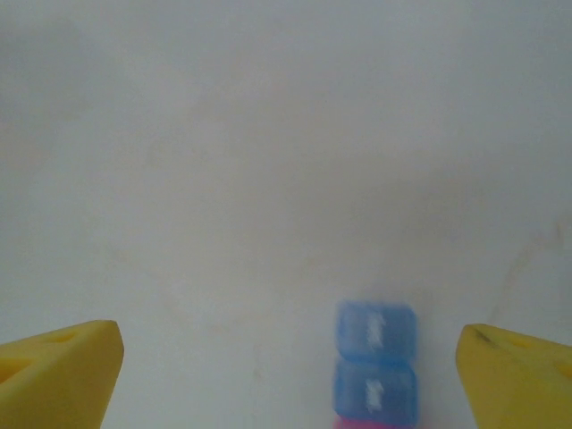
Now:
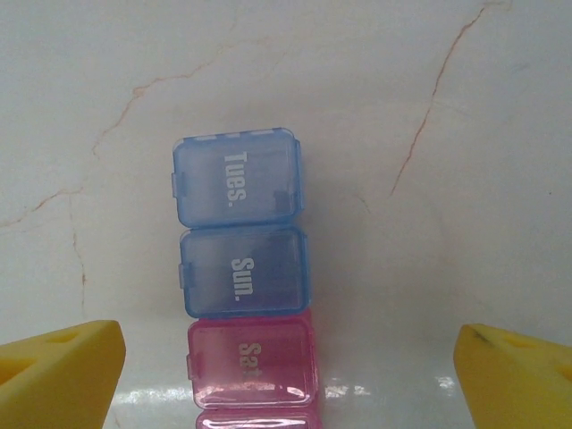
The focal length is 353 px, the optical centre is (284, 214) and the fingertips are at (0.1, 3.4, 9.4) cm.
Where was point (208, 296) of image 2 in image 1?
[349, 401]
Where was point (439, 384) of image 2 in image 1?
out of view
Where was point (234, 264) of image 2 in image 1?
[367, 382]
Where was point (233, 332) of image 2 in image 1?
out of view
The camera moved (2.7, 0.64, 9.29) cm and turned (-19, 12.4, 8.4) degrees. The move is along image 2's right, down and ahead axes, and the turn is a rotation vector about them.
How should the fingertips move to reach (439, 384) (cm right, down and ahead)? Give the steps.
In image 1: out of view, so can't triangulate
Depth ≈ 12.3 cm
Right of the camera = (x - centre x) × depth / focal length = (439 - 284) × 12.3 / 353 = 5.4 cm
Down from the camera = (y - centre y) × depth / focal length = (384 - 214) × 12.3 / 353 = 5.9 cm
Offset = (right, down, depth) - fingertips = (5.4, 5.9, 12.3) - (0.1, 3.4, 9.4) = (5.3, 2.5, 2.9) cm
If I closed now, would that point be between the fingertips? no
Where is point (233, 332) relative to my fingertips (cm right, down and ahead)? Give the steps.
In image 1: out of view, so can't triangulate
Depth ≈ 10.6 cm
Right of the camera = (x - centre x) × depth / focal length = (233 - 284) × 10.6 / 353 = -1.5 cm
Down from the camera = (y - centre y) × depth / focal length = (332 - 214) × 10.6 / 353 = 3.5 cm
Offset = (right, down, depth) - fingertips = (-1.5, 3.5, 10.6) - (0.1, 3.4, 9.4) = (-1.6, 0.1, 1.2) cm
If I closed now, would that point be between the fingertips? maybe
